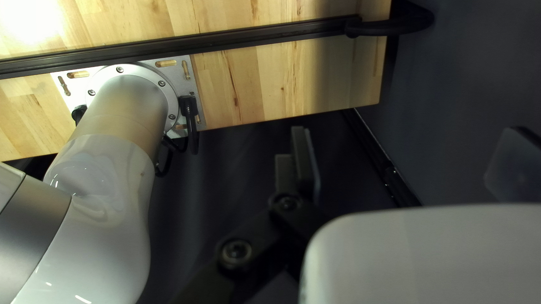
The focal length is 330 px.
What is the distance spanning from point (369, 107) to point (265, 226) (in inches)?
25.88

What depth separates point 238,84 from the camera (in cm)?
48.1

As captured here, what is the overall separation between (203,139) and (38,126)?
0.359 meters

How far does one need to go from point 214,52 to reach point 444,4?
0.316 metres

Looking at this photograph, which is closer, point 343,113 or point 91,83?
point 91,83

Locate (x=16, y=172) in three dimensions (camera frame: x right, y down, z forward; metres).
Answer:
(-0.179, 0.015, 0.228)

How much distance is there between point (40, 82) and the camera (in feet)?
1.443

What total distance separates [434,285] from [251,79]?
17.30 inches

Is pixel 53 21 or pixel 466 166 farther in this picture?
pixel 466 166

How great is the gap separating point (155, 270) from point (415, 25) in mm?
560

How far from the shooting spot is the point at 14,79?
43.4 cm

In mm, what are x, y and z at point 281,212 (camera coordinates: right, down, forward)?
(3, 18, 100)

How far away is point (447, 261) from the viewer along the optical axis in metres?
0.067

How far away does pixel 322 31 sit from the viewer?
44.0cm

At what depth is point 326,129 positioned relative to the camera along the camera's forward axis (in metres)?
0.821

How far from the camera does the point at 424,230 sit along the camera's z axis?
0.074 meters

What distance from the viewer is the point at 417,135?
1.816ft

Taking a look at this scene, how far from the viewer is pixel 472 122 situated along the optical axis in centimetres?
43.0

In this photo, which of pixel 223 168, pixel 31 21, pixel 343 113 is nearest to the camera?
pixel 31 21

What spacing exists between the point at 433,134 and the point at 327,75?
0.629ft

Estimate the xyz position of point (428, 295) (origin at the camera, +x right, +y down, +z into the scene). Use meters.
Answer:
(0.029, 0.027, 0.062)

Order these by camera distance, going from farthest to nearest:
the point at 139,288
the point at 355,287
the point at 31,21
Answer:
the point at 31,21 > the point at 139,288 > the point at 355,287

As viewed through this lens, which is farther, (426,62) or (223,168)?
(223,168)
